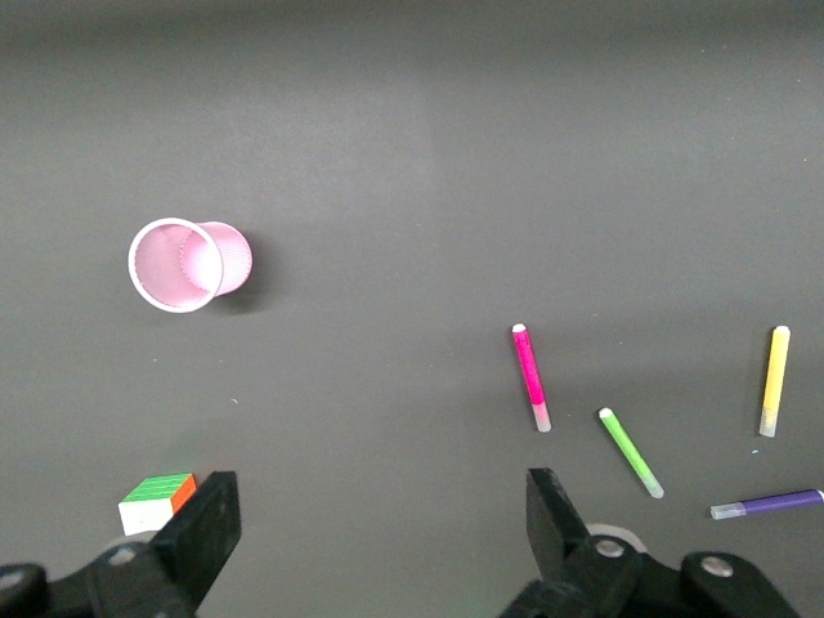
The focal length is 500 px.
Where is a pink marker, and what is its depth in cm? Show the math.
Position in the image: (519, 331)
Endpoints: (518, 325), (546, 432)
Size in pixels = sqrt((546 - 518)^2 + (432 - 325)^2) = 111 px
Physical size: about 13.5 cm
Depth = focal length * physical size / size in pixels = 500 * 13.5 / 111 = 60.8 cm
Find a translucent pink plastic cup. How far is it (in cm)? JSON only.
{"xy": [184, 263], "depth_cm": 54.7}
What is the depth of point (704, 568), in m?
0.096
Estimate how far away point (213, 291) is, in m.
0.478
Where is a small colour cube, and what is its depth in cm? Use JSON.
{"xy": [152, 502], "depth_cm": 56.3}
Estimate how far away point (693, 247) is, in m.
0.555
